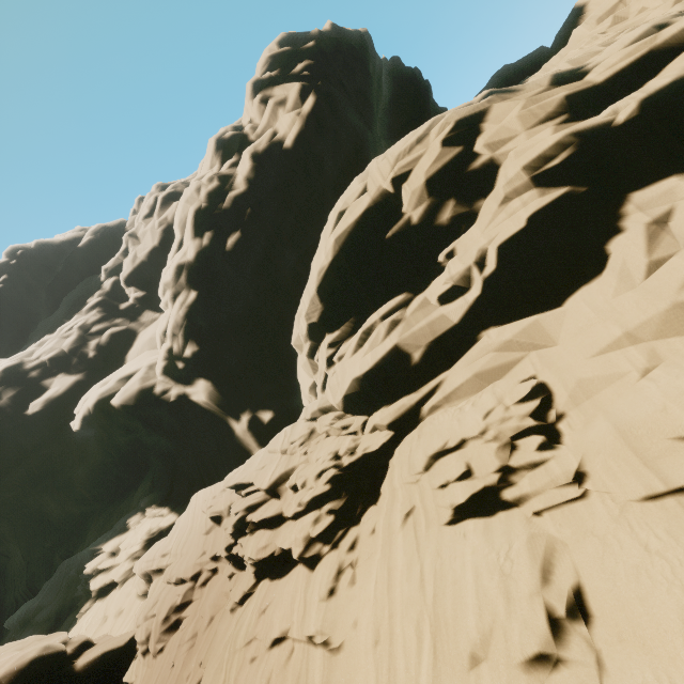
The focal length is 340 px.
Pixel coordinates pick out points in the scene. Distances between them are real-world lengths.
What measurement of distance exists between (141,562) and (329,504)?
1694 cm

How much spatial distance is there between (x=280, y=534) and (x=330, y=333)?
8947mm

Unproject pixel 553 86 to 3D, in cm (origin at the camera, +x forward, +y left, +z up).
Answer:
(1280, -790, 958)

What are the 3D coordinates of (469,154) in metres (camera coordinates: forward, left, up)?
(13.69, -5.11, 7.51)

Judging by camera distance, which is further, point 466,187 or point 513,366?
point 466,187

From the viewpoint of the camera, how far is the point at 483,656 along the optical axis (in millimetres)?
6422

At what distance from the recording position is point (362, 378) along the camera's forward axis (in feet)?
47.7

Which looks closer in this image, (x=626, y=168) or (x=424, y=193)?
(x=626, y=168)

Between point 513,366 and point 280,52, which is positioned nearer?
point 513,366

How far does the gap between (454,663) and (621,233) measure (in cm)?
1187

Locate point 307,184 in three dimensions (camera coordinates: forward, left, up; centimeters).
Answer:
(3112, 316, 1435)

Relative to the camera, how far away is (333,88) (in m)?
32.2

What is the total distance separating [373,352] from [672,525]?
398 inches

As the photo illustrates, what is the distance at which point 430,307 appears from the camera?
14.0 meters

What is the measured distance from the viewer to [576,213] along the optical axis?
11125mm

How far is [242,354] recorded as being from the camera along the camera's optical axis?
109 feet

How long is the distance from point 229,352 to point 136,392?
956cm

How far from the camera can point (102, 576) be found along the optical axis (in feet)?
85.7

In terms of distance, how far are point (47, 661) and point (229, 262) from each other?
27.8 meters

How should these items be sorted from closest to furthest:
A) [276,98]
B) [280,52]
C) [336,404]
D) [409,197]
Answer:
[409,197]
[336,404]
[276,98]
[280,52]

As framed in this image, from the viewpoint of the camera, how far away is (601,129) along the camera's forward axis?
10.5 m

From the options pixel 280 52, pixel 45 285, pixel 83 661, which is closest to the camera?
pixel 83 661

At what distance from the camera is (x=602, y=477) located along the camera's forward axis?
786 centimetres
